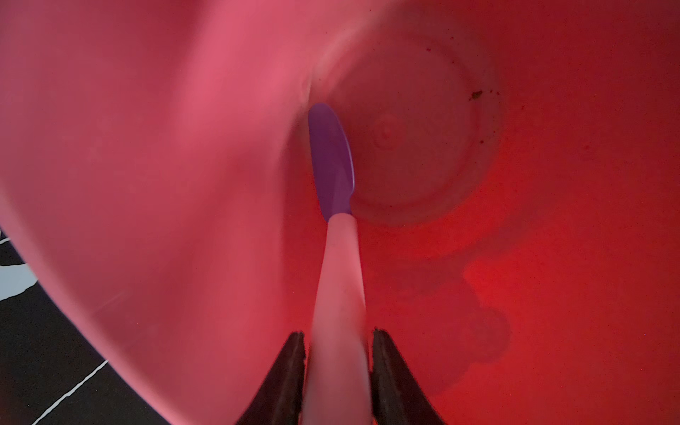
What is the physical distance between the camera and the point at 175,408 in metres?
0.094

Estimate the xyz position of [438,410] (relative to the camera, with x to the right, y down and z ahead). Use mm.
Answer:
(48, 87, 108)

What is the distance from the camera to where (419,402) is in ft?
0.203

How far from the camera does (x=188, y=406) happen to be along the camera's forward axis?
0.096 m

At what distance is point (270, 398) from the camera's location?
0.064 meters

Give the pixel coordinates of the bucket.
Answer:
(146, 147)

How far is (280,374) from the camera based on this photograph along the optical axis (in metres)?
0.071

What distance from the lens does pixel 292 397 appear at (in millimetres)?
68

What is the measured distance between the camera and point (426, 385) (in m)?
0.117

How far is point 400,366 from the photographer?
2.88 inches

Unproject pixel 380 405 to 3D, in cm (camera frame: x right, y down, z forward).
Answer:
(1.4, 5.5, 7.0)
